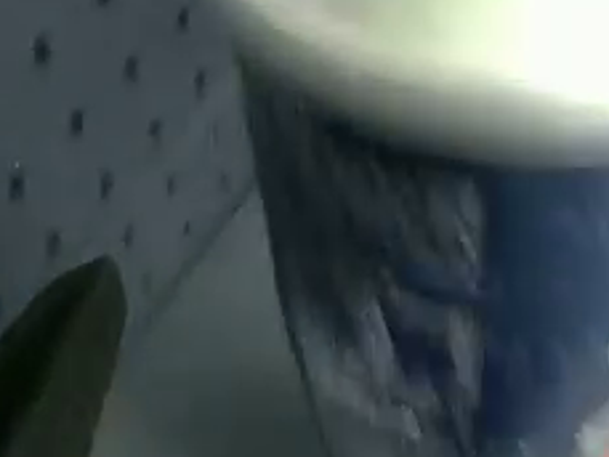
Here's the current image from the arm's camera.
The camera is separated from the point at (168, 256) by 12.5 inches.
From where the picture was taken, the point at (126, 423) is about 11.5 inches away.
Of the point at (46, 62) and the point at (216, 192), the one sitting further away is the point at (216, 192).
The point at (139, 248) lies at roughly 11.9 inches from the camera.
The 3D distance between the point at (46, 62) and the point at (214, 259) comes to 4.3 inches.
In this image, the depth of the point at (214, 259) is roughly 13.2 inches.
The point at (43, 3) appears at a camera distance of 9.5 inches.
